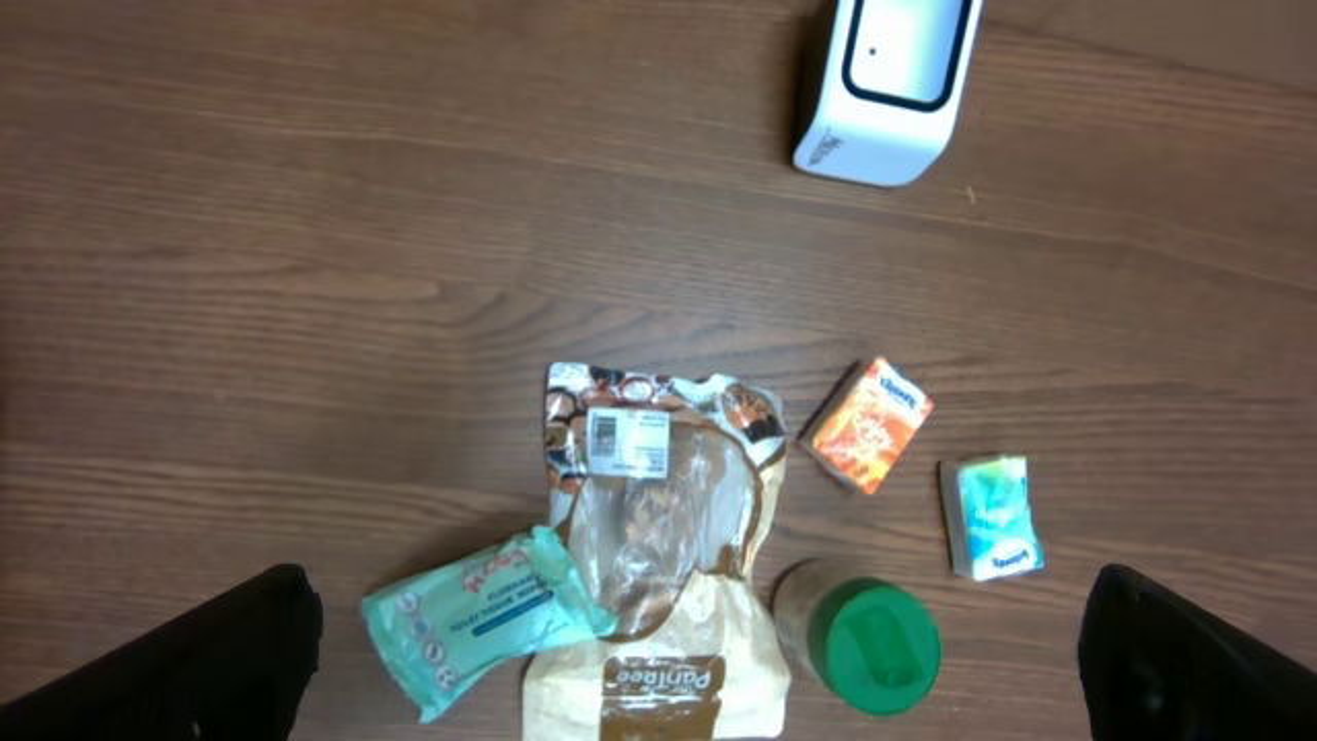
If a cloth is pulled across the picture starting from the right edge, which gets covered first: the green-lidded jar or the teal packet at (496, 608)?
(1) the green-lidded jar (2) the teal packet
1

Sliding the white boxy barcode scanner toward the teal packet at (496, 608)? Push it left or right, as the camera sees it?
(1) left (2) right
1

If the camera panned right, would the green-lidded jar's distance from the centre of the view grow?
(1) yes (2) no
2

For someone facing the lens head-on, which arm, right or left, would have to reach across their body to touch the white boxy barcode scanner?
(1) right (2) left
1

